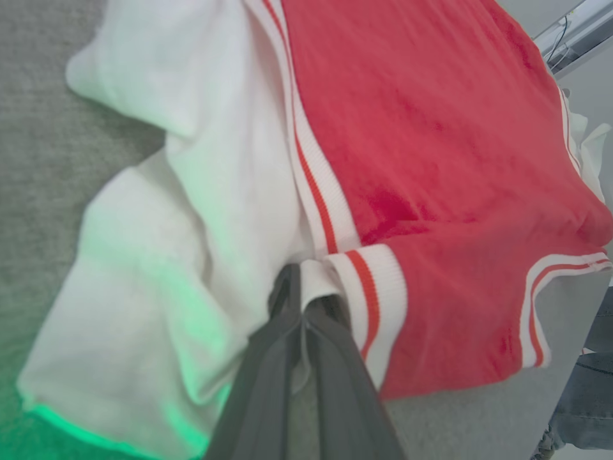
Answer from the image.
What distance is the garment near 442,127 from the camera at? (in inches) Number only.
5.6
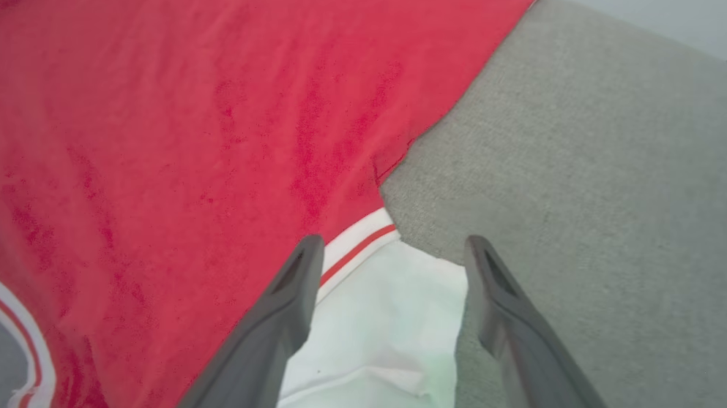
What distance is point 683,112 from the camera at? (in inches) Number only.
9.2
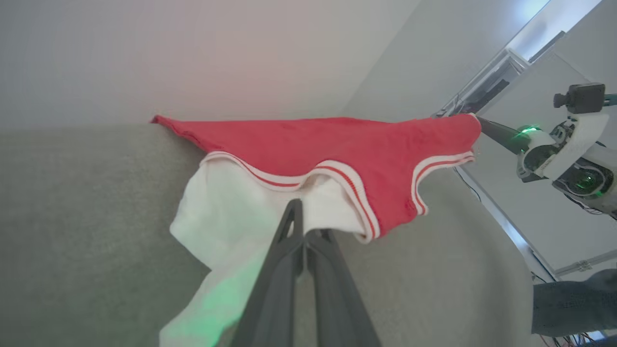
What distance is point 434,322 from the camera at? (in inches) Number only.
10.4
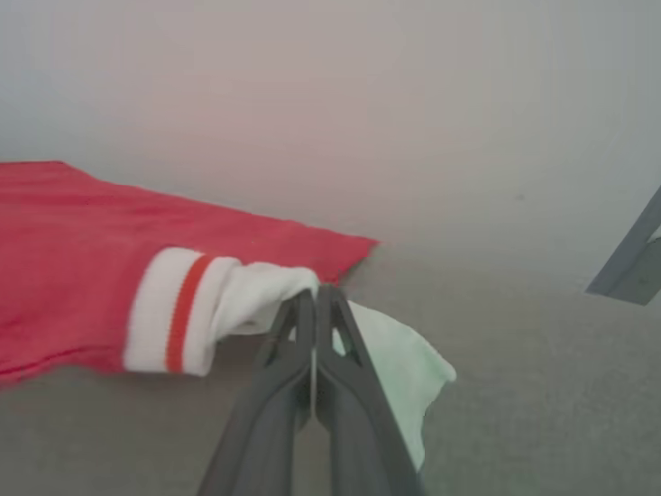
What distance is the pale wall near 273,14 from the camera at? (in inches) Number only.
14.4
